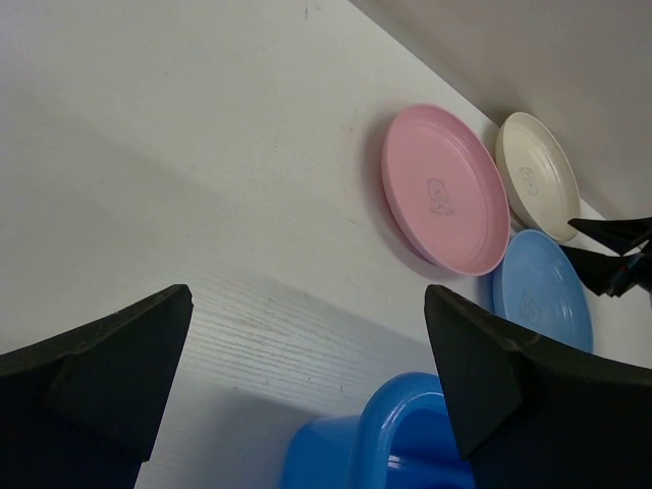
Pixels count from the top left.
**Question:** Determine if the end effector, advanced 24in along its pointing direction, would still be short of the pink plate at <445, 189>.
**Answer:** no

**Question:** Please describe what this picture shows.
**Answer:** The picture shows pink, cream and blue plates on a white surface, with part of a glossy blue container and black gripper jaws at the lower edge.

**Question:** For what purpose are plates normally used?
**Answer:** Serving or holding food

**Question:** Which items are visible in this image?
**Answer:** Three plates, a blue container and black gripper parts

